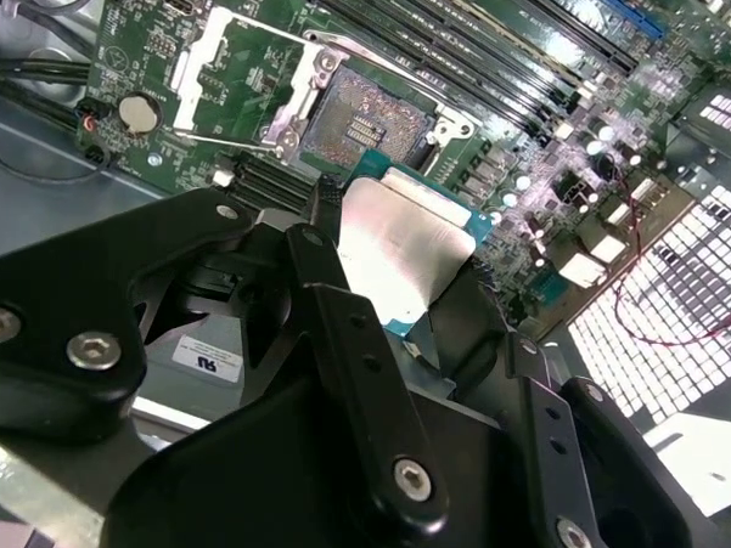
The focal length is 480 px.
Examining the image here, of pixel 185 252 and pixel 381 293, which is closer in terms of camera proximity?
pixel 185 252

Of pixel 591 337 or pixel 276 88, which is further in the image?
pixel 591 337

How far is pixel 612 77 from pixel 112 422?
0.901 ft

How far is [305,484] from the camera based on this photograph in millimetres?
62

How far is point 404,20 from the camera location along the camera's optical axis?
0.233 metres

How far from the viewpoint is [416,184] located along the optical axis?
0.456ft

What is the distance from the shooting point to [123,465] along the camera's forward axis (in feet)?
0.195

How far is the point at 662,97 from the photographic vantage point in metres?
0.256

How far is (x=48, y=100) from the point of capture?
0.275m

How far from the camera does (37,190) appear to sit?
240mm

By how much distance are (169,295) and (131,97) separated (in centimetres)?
20.1

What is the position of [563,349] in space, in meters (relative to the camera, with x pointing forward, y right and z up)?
(0.294, 0.121, -0.046)

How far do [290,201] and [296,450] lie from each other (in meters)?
0.237

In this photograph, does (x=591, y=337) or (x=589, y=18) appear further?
(x=591, y=337)

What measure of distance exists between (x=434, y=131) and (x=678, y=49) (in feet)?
0.416

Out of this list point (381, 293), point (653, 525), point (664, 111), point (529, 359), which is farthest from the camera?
point (664, 111)

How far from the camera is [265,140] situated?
269 millimetres

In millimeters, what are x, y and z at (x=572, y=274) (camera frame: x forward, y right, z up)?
(286, 122, 0)

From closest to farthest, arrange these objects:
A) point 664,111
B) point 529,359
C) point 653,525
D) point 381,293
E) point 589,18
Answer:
point 653,525, point 529,359, point 381,293, point 589,18, point 664,111

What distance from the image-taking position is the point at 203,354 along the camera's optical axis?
8.58 inches

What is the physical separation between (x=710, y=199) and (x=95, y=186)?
326 millimetres

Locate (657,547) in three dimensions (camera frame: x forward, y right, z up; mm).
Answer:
(81, 50, -47)

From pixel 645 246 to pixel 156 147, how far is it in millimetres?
282
